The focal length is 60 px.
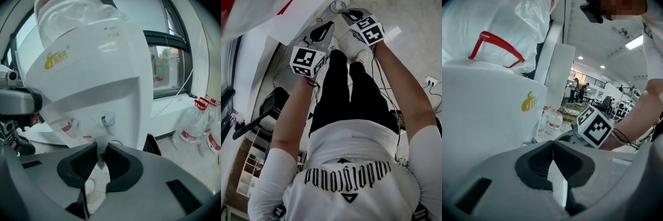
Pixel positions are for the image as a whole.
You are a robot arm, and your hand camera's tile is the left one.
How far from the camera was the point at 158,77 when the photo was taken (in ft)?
3.333

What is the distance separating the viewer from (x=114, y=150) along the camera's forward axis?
0.264ft

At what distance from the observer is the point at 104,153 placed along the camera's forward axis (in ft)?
0.323

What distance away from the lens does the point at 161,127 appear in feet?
2.016

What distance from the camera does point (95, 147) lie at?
0.094 meters

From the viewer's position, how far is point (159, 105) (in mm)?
659

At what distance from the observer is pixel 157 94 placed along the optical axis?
774 millimetres

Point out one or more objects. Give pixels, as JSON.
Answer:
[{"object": "white water dispenser", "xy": [91, 77]}, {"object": "blue tap", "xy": [107, 120]}]

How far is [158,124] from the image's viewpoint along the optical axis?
1.933ft

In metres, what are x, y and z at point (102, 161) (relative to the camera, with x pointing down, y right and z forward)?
(0.091, -0.012, 0.098)
